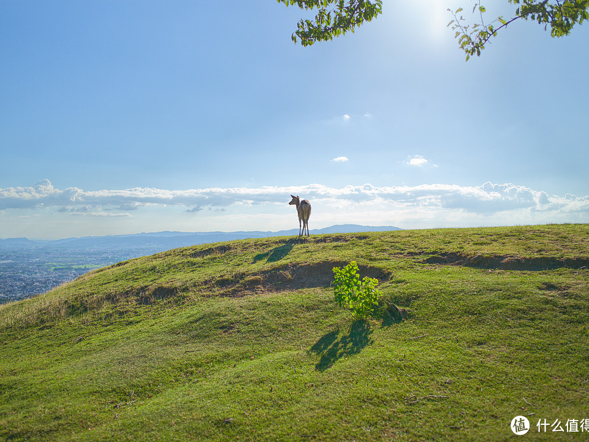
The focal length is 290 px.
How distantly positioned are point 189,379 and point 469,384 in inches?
240

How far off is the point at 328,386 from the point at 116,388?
4.99m

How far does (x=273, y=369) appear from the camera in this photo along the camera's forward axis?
6.70 metres

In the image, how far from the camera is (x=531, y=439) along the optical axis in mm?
4279

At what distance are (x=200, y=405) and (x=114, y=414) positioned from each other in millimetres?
1865

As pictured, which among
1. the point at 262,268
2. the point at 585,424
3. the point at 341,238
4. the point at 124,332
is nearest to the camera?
the point at 585,424

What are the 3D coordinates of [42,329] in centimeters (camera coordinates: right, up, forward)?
(-1100, -475, 1214)

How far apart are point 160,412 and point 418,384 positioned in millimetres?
5032

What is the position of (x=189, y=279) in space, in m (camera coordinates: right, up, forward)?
(-5.69, -3.21, 15.37)

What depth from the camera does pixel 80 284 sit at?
18441mm

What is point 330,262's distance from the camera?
14333 mm

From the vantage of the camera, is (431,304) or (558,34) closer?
(558,34)

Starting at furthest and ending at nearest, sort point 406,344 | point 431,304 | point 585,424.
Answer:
point 431,304, point 406,344, point 585,424

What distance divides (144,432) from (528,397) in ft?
22.1

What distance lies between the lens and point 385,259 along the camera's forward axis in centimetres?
1409

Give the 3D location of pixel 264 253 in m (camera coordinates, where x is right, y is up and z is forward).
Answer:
(-1.98, -2.14, 18.61)

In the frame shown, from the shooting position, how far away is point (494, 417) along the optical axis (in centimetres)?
475

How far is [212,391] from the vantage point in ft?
20.0

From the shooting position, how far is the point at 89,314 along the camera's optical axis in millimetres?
13028

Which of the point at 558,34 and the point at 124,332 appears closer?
the point at 558,34

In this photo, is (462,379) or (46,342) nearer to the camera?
(462,379)

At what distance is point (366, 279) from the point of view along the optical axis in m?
9.04

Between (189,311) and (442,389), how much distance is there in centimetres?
935
